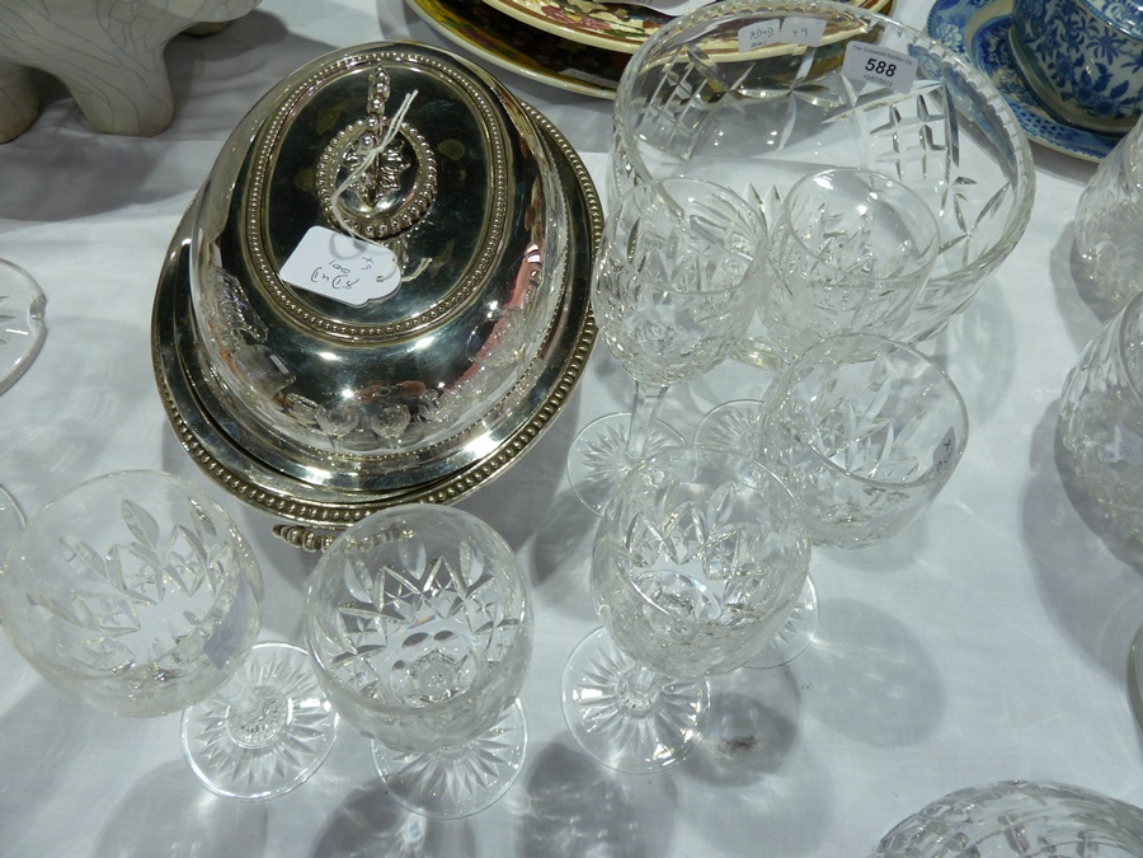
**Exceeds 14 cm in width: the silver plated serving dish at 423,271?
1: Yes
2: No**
1: Yes

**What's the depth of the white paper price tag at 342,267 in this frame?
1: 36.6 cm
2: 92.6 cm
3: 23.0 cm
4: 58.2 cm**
4: 58.2 cm

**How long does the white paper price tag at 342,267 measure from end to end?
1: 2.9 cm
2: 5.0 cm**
2: 5.0 cm

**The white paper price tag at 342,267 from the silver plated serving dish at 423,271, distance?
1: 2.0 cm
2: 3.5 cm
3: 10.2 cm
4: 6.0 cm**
2: 3.5 cm

